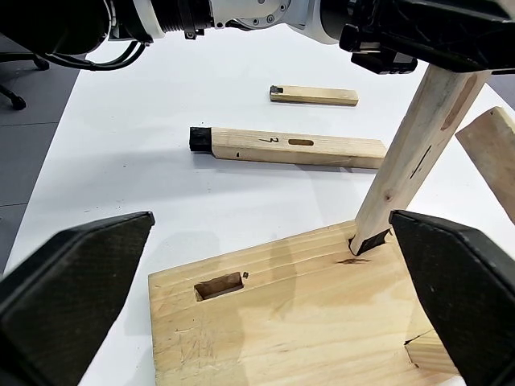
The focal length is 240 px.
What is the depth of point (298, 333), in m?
0.18
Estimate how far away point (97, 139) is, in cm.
29.7
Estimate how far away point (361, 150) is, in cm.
30.4
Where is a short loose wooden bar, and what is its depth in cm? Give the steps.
Position in the image: (314, 95)
Endpoints: (269, 93), (358, 98)
Apparent size = √((358 - 269)² + (98 - 93)²) = 89 px
Physical size ≈ 13.5 cm
Distance from the camera = focal length × physical size / apparent size = 240 × 13.5 / 89 = 36.4 cm
